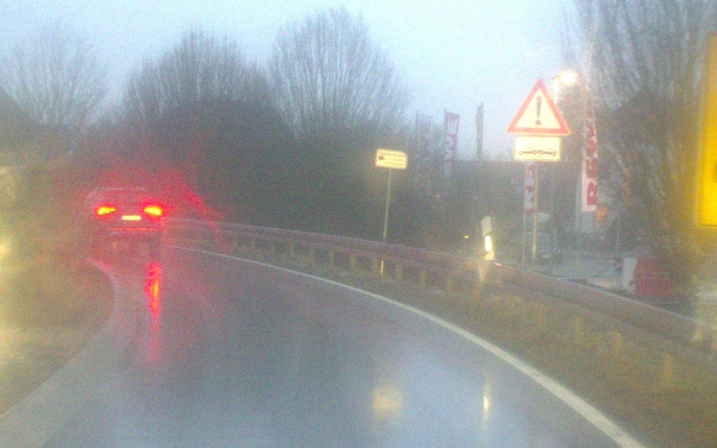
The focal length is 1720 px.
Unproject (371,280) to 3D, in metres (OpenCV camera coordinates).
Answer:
(0.25, 1.07, 32.57)

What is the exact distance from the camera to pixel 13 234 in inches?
602

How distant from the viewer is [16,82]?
75.3 feet

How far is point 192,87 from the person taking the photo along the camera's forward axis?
2323 inches

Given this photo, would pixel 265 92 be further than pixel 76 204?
Yes

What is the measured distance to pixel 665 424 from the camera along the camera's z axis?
12.2m

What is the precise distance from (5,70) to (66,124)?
1.07 m

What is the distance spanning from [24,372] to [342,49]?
1476 inches

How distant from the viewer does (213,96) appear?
58.8 m

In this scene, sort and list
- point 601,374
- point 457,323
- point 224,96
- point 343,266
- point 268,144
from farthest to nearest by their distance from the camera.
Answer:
1. point 224,96
2. point 268,144
3. point 343,266
4. point 457,323
5. point 601,374

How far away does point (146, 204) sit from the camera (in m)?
44.4

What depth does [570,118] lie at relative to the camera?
22.1 meters

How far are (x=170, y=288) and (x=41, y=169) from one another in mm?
21641

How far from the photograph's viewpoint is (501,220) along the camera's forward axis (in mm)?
21581

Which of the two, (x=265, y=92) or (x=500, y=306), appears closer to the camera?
(x=500, y=306)

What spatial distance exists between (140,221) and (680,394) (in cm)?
3161

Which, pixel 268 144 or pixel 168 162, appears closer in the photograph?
pixel 268 144

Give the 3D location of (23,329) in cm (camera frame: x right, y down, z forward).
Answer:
(-348, 109, 1788)

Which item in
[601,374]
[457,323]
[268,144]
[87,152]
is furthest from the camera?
[268,144]

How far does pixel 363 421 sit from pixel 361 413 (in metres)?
0.16

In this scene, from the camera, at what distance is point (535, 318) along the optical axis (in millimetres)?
22134

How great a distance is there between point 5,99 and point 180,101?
36.2 metres

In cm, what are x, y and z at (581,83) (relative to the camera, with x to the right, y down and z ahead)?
(287, -180, 2212)
